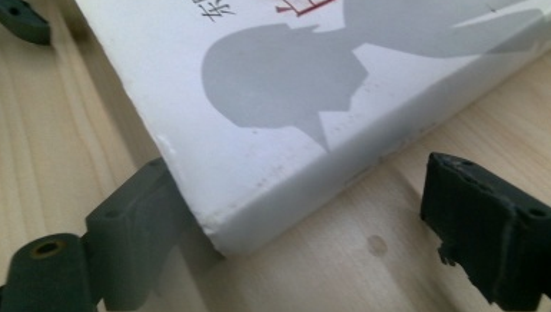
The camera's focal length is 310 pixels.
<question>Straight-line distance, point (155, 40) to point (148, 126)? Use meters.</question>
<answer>roughly 0.028 meters</answer>
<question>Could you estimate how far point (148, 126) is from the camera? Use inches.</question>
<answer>Roughly 2.9 inches.</answer>
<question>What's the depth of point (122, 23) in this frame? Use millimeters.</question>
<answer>88 millimeters or so.</answer>
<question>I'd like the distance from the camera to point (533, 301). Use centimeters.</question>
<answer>It's 6.2 centimeters away.</answer>
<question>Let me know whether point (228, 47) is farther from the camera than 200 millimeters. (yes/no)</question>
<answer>no</answer>
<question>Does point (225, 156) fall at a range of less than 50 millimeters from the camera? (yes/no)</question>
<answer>no</answer>
